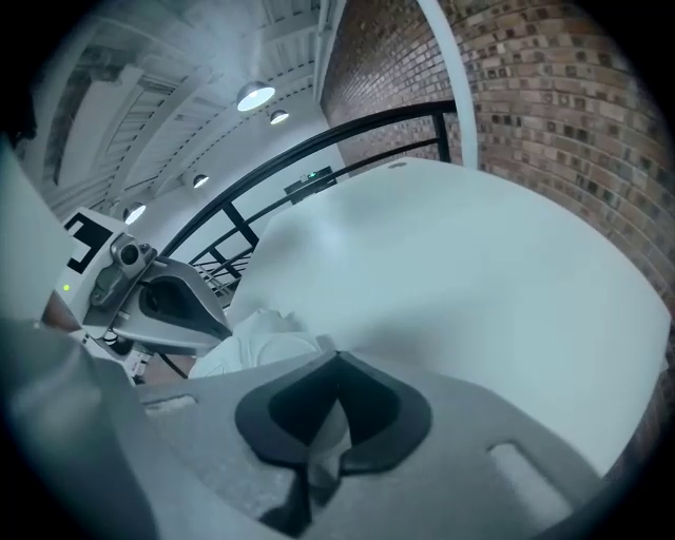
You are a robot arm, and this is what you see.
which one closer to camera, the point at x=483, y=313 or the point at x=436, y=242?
the point at x=483, y=313
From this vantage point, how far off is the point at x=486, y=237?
158 mm
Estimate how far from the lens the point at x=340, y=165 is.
4880 mm
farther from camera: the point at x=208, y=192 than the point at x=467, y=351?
yes
